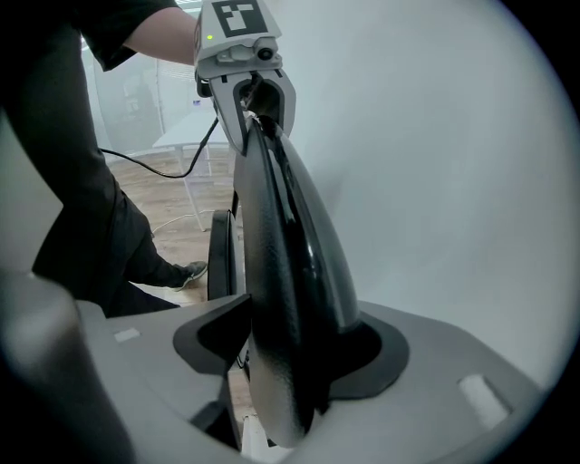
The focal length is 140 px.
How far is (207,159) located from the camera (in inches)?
66.38

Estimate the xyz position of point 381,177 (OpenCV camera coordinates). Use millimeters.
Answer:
(135, -74, 165)

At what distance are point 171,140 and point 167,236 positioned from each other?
838 millimetres

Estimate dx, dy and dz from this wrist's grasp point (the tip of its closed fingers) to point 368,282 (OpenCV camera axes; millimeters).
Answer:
(138, 32, 87)

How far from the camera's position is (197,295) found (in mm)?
796

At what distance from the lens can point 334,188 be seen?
0.26 metres

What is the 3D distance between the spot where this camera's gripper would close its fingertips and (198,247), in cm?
113.7

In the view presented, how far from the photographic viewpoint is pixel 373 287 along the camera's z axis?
183mm

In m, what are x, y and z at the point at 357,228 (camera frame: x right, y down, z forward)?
(0.119, -0.001, 0.216)

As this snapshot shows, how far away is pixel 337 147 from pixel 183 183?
1735mm

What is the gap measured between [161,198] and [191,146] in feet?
3.52

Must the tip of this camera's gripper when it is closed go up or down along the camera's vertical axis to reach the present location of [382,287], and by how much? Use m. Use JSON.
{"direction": "down", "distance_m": 0.032}

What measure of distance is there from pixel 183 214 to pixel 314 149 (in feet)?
4.35

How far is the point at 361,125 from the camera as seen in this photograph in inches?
7.11

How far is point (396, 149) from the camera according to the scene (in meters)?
0.14

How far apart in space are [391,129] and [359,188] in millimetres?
101

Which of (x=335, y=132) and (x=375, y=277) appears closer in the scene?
(x=375, y=277)

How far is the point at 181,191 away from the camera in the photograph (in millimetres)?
1263

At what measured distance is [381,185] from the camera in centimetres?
16.6

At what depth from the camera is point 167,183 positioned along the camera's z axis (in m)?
1.28

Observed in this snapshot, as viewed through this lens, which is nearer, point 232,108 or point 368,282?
point 232,108

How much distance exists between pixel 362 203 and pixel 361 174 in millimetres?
48

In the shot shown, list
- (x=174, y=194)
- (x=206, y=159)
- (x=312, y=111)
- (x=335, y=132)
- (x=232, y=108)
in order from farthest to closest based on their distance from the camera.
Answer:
(x=206, y=159), (x=174, y=194), (x=312, y=111), (x=335, y=132), (x=232, y=108)

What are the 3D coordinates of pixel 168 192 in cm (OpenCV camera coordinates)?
(-130.9, -41.0, 121.2)

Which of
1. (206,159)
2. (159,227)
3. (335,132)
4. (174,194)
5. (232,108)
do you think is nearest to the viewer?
(232,108)

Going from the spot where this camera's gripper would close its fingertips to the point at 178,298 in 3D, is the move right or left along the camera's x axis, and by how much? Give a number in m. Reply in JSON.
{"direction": "left", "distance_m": 0.742}

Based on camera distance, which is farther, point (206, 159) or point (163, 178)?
point (206, 159)
